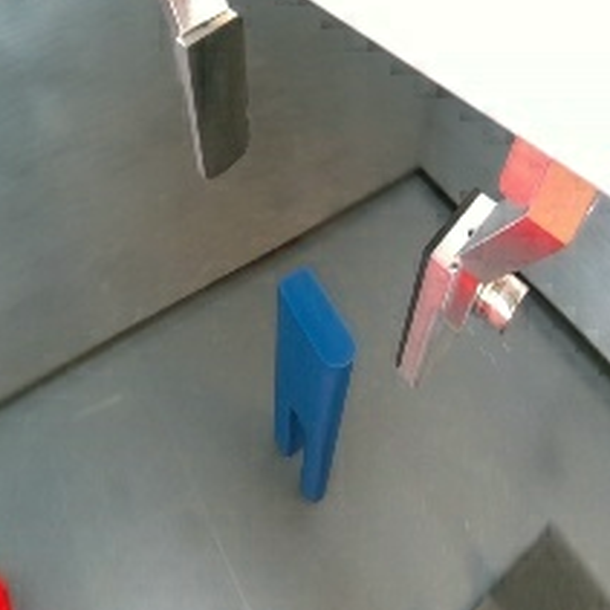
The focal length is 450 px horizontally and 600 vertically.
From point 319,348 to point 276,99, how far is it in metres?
0.189

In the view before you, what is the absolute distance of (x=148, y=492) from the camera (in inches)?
9.34

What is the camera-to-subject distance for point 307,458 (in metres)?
0.217

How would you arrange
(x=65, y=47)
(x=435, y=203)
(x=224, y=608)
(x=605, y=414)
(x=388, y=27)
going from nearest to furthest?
1. (x=388, y=27)
2. (x=224, y=608)
3. (x=65, y=47)
4. (x=605, y=414)
5. (x=435, y=203)

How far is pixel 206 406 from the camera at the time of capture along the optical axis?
266 mm

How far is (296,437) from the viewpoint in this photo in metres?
0.246

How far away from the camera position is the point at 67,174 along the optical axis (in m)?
0.257

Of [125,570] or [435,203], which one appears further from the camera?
[435,203]

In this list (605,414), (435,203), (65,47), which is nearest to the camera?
(65,47)

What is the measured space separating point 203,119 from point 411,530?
188 mm

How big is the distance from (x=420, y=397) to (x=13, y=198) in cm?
25.2

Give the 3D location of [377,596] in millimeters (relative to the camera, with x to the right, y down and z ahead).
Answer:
(36, 110, 222)

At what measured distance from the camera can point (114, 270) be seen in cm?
27.2

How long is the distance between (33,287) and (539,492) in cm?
30.2

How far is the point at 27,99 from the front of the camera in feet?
0.805

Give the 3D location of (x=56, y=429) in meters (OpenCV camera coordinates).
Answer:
(-0.142, 0.053, 0.250)

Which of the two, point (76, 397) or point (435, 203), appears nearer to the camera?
point (76, 397)

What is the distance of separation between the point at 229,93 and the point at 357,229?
8.58 inches

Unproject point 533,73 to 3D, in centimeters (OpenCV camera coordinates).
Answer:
(3.1, -2.4, 6.3)

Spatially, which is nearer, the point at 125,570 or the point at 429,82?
the point at 125,570

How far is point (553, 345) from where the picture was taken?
0.310 metres

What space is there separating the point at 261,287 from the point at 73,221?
12.2 cm

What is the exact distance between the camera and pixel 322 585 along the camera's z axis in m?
0.222
